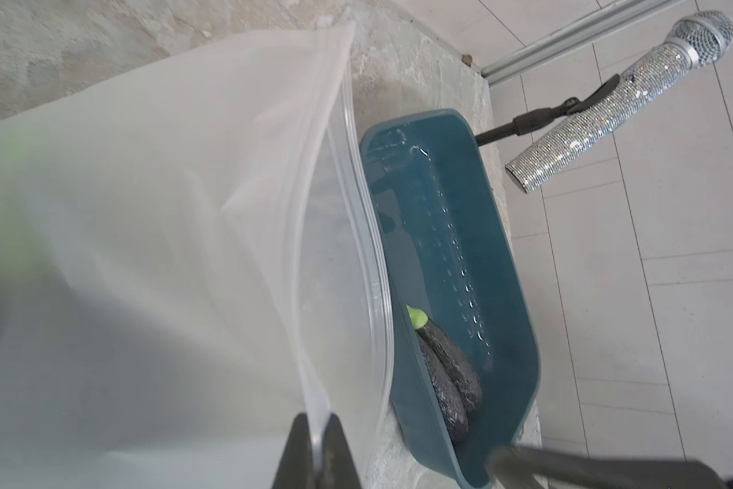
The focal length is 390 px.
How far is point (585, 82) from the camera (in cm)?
66.3
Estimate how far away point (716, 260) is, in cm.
53.8
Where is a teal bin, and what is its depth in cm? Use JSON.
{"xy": [446, 243], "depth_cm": 52.8}
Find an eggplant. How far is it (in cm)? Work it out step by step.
Pixel: (457, 366)
Opposite edges: (421, 310), (480, 406)
Size in pixels = √((480 − 421)² + (406 − 310)²) = 113 px
Real size ≈ 12.8 cm
Distance from the camera = focal length × real size / size in pixels = 390 × 12.8 / 113 = 44.2 cm
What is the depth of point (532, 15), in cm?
63.9
